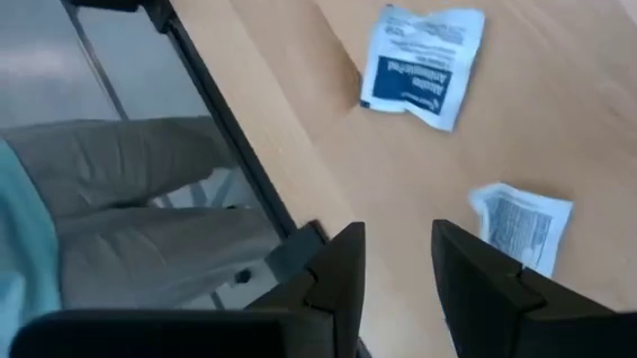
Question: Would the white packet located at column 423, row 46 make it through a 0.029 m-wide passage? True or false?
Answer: false

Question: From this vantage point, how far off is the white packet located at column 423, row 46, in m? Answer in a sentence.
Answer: It's roughly 0.152 m from the lens.

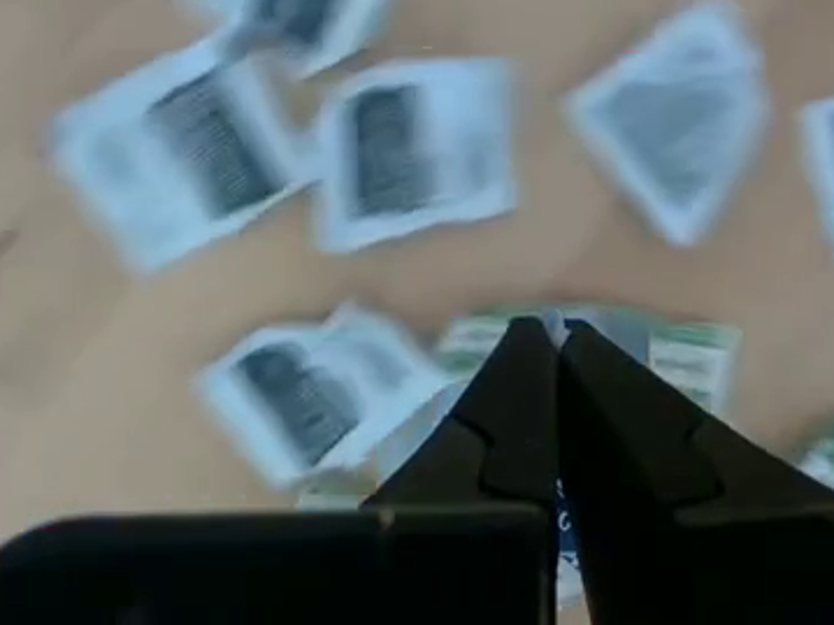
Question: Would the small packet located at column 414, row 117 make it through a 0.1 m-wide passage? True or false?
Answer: true

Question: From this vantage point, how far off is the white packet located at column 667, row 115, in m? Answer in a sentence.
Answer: It's roughly 0.211 m from the lens.

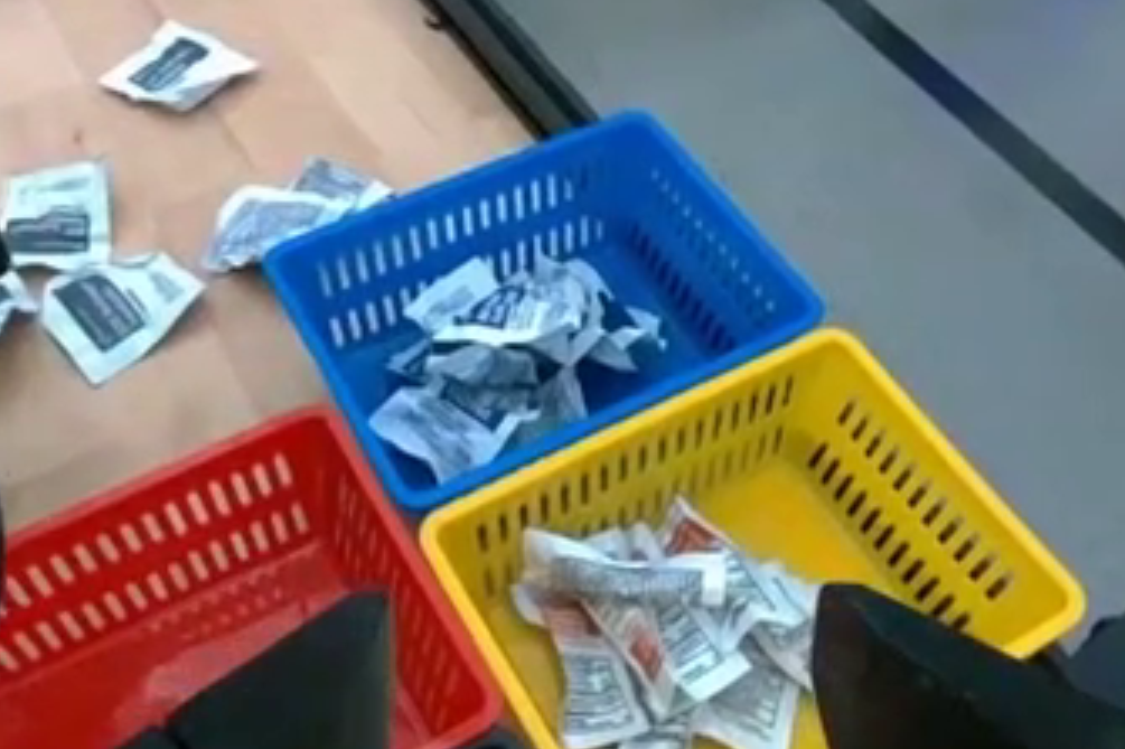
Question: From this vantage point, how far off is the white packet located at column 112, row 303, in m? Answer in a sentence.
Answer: It's roughly 0.415 m from the lens.

